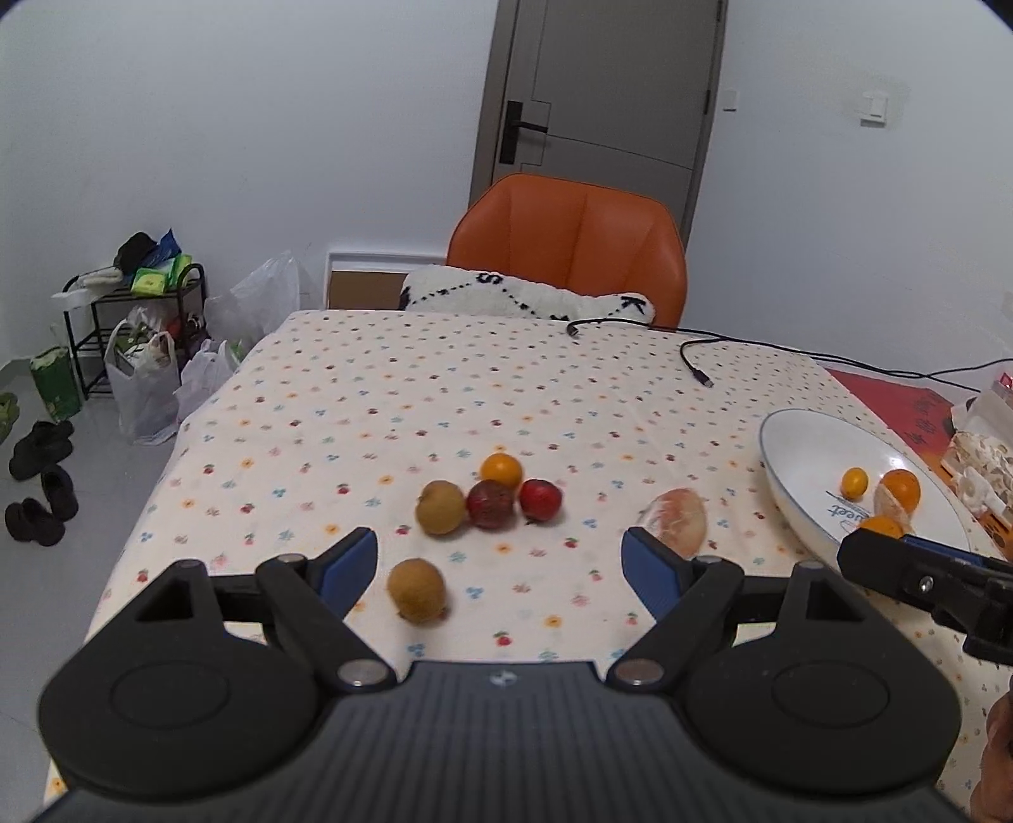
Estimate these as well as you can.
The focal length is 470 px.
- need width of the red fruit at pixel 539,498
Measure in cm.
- 2.3 centimeters
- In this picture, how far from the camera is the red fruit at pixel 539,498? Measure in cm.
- 25.0 centimeters
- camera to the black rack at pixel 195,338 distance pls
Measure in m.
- 1.452 meters
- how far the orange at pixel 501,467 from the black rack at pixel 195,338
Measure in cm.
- 167.9 centimeters
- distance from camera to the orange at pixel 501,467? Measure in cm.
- 26.4 centimeters
